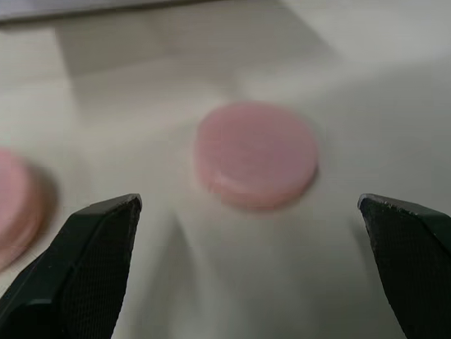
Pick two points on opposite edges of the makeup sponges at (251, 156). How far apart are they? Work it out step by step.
Physical size ~ 5.3 cm
Edge pixels: (194, 156), (318, 156)
Size in the image = 318 - 194 = 124 px
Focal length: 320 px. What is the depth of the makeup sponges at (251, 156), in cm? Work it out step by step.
Distance from the camera = focal length * physical size / size in the image = 320 * 5.3 / 124 = 13.7 cm
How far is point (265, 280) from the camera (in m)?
0.114
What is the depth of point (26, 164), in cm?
13.5
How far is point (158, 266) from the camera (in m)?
0.114
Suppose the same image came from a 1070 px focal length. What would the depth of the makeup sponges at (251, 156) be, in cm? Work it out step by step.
Distance from the camera = focal length * physical size / size in the image = 1070 * 5.3 / 124 = 45.7 cm
